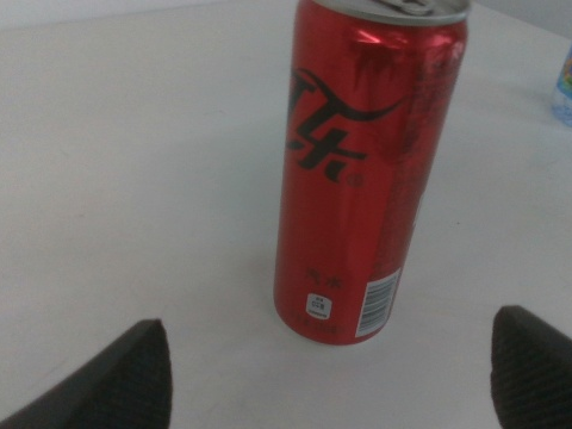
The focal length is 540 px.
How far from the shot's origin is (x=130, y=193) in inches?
12.93

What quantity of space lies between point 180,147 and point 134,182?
2.13 inches

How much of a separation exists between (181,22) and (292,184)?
0.453m

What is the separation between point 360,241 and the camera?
19.7 centimetres

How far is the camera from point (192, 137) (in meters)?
0.392

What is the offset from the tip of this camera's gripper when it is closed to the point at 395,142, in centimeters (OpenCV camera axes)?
(2.4, -5.4, 5.2)

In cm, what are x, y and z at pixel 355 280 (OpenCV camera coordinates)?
(2.7, 2.6, 20.9)

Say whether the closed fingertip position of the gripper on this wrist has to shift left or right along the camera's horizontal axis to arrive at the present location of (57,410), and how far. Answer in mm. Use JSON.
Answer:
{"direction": "left", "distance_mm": 45}

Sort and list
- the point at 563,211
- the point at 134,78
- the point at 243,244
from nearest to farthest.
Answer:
the point at 243,244 → the point at 563,211 → the point at 134,78

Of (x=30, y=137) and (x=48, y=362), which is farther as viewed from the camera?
(x=30, y=137)

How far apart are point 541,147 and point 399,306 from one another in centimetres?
22.6

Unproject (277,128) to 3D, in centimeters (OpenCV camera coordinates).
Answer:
(-0.7, -6.6, 41.4)

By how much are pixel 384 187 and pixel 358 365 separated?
0.094 meters

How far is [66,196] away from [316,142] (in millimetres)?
199

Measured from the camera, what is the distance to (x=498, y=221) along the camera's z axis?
0.333 meters

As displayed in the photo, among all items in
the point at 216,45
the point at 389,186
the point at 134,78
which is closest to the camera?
the point at 389,186

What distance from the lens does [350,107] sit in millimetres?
163

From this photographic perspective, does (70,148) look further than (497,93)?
No

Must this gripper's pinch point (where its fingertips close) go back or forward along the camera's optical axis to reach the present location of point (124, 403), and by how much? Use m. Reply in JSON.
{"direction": "back", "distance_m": 0.024}

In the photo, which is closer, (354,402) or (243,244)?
(354,402)

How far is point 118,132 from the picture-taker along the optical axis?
15.25 inches

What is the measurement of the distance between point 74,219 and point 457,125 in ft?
0.979

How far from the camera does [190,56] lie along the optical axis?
51.7 cm

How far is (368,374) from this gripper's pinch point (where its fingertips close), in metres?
0.125

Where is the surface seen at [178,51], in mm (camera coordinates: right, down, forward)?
(-103, -156, 525)

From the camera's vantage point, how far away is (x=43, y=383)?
221 mm

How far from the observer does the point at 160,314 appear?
0.832 ft
